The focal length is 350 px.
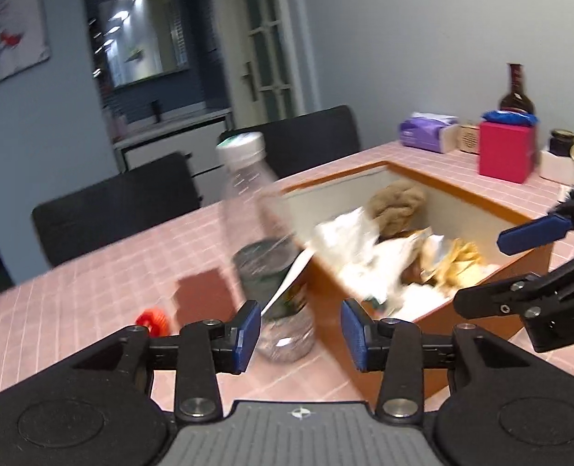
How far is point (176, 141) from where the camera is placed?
2.032 meters

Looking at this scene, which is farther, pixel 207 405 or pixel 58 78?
pixel 58 78

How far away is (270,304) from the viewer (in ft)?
0.988

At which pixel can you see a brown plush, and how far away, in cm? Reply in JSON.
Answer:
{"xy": [396, 203], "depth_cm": 41.0}

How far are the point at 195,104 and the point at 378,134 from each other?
5.896ft

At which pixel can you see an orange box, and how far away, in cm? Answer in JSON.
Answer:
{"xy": [458, 193], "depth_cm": 38.3}

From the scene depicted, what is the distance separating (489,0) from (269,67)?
138.0 centimetres

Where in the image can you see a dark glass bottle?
(516, 93)

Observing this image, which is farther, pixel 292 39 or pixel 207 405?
pixel 292 39

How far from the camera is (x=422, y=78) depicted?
90.3 centimetres

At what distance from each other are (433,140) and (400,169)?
1.522 ft

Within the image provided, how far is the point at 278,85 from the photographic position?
69.92 inches

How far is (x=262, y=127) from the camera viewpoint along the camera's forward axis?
3.075 feet

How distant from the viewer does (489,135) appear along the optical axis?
2.064ft

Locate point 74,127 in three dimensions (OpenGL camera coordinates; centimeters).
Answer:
(-118.7, 57.5, -159.9)

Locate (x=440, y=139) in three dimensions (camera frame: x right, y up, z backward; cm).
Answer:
(40.7, 24.8, -83.2)

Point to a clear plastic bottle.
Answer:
(262,240)

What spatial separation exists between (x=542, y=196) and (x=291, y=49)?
1.180m

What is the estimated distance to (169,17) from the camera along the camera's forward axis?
2.121 m

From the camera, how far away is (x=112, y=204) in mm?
731

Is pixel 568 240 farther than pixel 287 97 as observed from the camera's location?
No
